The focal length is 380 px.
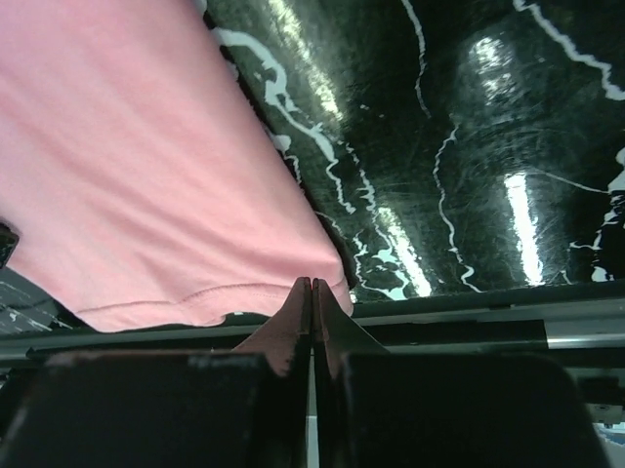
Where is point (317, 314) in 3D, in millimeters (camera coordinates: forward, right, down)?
(106, 0, 21)

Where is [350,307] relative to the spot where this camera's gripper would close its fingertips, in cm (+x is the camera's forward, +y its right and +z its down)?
(5.5, 2.0, 1.8)

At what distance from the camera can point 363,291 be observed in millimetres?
194

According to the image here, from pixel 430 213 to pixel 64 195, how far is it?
16.7 cm

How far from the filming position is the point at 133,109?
0.14 metres

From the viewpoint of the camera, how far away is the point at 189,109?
0.13 m

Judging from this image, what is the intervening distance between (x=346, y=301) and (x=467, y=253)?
0.216 ft

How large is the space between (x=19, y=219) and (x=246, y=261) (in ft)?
0.44

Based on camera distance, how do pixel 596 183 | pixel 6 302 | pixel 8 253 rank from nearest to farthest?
1. pixel 596 183
2. pixel 8 253
3. pixel 6 302

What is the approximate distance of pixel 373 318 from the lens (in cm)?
23.1

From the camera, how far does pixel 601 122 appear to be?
10.8 cm

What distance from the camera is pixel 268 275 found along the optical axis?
7.42 inches

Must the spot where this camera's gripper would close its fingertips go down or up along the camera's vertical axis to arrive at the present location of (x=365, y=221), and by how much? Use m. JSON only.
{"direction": "up", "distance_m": 0.026}

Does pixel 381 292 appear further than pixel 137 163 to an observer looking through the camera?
Yes

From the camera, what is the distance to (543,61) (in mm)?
99

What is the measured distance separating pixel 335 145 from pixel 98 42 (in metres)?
0.08

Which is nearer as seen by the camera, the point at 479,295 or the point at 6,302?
the point at 479,295

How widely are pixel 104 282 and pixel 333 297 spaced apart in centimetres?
17.8

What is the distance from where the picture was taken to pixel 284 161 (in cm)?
14.3

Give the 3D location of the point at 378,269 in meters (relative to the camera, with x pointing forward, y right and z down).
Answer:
(0.179, 0.029, 0.015)

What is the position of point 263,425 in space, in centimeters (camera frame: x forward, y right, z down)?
(4.2, -0.6, 2.1)

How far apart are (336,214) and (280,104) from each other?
51 millimetres

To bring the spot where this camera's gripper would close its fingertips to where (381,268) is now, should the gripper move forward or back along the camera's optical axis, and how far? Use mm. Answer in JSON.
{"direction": "forward", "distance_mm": 29}

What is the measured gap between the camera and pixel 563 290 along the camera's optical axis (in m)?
0.17

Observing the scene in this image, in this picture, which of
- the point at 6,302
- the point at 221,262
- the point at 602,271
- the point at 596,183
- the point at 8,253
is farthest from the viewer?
the point at 6,302

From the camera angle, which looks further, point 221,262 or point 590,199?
point 221,262

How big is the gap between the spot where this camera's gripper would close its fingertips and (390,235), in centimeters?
4.0
